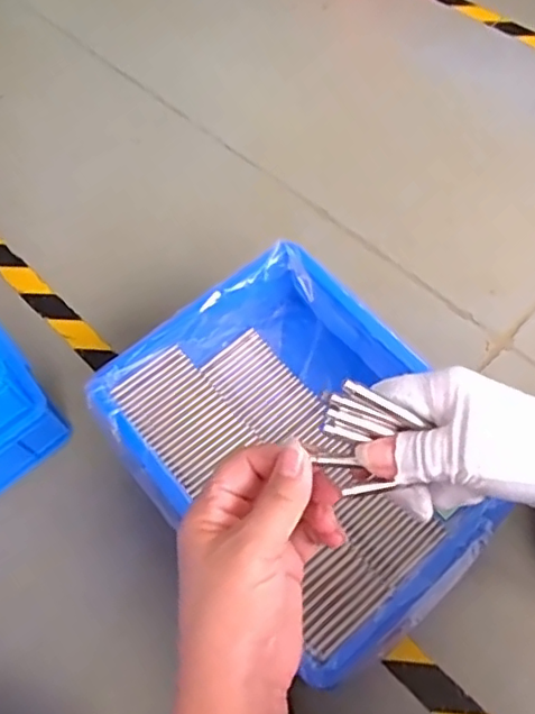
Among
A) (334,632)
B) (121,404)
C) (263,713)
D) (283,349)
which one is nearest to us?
(263,713)

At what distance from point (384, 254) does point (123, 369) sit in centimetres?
47.3

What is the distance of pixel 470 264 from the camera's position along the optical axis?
3.200 ft

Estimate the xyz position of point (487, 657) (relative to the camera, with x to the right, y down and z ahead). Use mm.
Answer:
(265, 353, 770)

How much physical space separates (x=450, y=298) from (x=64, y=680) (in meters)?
0.730

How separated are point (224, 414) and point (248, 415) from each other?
0.243 feet

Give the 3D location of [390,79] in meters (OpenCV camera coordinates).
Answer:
(0.297, -0.669, 1.459)

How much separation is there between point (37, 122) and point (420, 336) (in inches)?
32.96

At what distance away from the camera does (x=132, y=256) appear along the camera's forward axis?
1111 mm

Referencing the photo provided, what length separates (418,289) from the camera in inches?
39.08

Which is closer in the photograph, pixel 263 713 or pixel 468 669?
pixel 263 713

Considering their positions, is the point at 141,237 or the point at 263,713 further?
the point at 141,237

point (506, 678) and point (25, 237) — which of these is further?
point (25, 237)

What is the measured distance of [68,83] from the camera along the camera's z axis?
4.195ft

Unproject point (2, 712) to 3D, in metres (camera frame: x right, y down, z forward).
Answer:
(-0.302, 0.407, 0.821)

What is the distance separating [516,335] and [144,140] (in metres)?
0.731

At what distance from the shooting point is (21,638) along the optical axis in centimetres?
86.2

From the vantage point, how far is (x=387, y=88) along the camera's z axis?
4.864 ft

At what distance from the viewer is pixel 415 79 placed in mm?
1414

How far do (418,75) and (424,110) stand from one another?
0.080 meters

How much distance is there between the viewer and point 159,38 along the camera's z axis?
1.741 metres

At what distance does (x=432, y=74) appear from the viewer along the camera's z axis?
1.372 meters

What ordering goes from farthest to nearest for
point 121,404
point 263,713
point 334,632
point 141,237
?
point 141,237 → point 121,404 → point 334,632 → point 263,713
